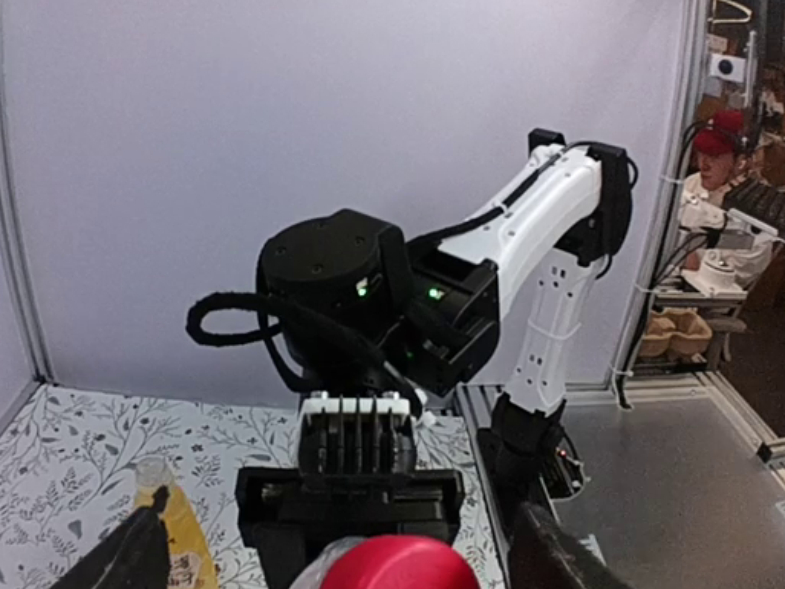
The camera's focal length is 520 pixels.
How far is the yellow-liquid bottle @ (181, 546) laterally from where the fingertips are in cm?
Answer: Left 13.1 centimetres.
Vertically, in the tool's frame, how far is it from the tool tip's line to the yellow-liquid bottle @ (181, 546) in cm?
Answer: Down 28.3 centimetres.
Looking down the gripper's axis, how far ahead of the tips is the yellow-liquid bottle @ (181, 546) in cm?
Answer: 18.2 centimetres.
